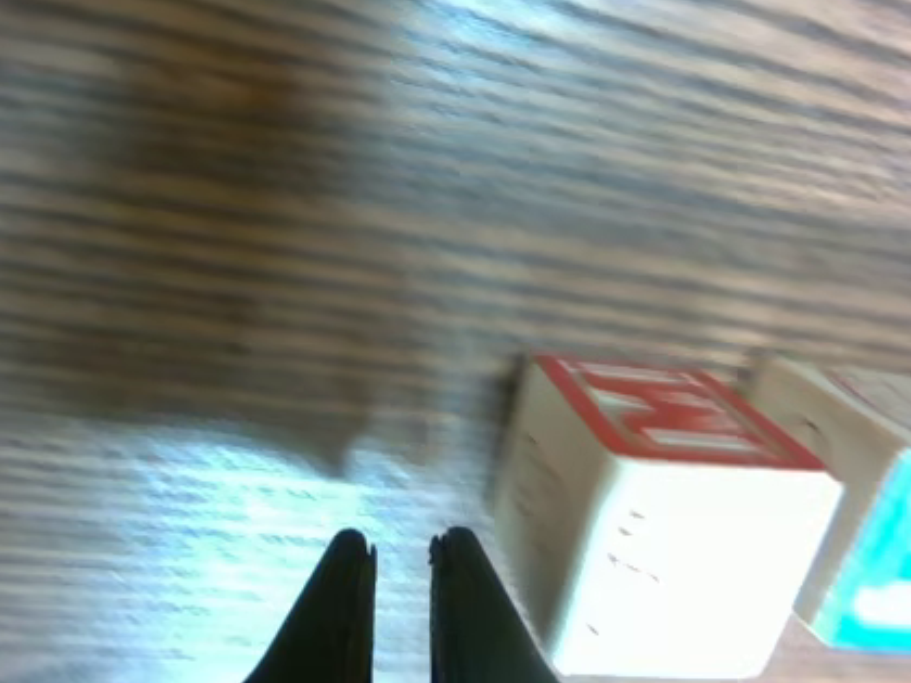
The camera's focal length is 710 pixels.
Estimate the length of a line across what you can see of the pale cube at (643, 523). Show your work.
Real size ≈ 4.4 cm
Endpoints: (492, 505), (817, 545)
Apparent size = sqrt((817 - 492)^2 + (545 - 505)^2) = 327 px
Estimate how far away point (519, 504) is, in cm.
10.2
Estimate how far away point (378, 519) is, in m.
0.112
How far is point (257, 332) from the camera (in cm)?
9.8
